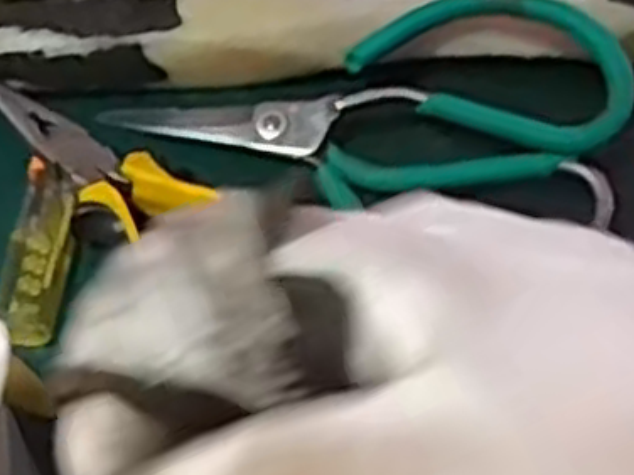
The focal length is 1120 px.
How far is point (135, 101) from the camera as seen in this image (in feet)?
1.439

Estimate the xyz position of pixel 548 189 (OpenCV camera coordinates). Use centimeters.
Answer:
(7.8, -1.5, 40.5)

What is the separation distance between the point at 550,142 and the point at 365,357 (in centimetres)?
27.7

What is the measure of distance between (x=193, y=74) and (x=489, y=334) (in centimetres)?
30.4

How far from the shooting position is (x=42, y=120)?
1.355ft

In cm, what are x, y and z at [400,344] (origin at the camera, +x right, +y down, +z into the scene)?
(1.0, 1.4, 14.5)

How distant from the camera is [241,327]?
0.142 m

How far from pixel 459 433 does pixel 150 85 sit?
32.4 centimetres

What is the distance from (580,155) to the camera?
406 mm

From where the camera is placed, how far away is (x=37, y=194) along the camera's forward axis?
406mm

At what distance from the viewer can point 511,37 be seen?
440 mm

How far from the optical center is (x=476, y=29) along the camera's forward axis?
445 mm

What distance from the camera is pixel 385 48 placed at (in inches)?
16.74

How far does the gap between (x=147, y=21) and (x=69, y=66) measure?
34 mm

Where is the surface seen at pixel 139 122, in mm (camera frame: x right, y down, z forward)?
(-68, -44, 432)

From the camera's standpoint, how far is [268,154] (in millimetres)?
420
